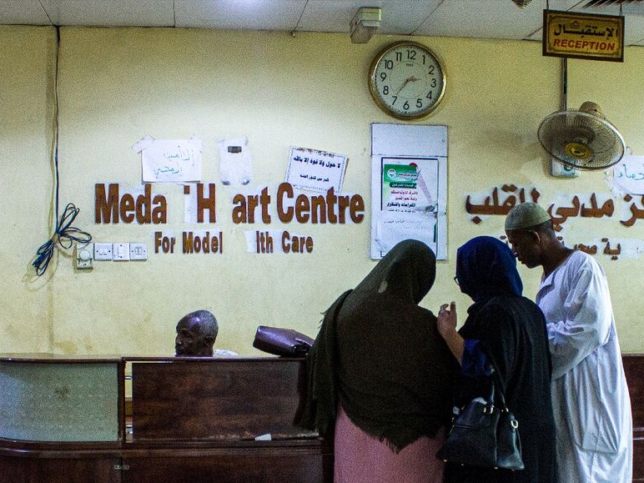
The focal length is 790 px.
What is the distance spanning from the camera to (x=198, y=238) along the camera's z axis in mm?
4877

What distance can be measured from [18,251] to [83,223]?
1.35 feet

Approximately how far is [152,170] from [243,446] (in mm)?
2330

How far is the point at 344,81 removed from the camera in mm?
5010

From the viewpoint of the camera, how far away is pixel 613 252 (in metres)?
5.25

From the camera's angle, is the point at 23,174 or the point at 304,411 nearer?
the point at 304,411

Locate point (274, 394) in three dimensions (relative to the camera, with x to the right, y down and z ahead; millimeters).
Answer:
(-180, 587, 3014)

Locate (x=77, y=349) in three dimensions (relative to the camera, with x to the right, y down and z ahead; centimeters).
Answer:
(-147, 65, 478)

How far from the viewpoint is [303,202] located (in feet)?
16.3

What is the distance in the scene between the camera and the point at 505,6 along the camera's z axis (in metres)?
4.50

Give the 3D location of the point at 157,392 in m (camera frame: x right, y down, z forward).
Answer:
(-0.63, 0.58, 3.01)

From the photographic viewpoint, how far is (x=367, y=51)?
5.04 meters

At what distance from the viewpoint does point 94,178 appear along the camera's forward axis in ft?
15.8

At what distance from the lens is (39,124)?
188 inches

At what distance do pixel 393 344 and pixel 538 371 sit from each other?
1.54 ft

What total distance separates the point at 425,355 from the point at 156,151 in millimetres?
2815

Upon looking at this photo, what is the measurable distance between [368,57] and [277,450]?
287cm

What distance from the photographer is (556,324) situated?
270 cm

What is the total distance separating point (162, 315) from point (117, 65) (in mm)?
1559

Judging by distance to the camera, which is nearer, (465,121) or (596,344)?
(596,344)

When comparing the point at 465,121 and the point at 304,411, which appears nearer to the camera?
the point at 304,411
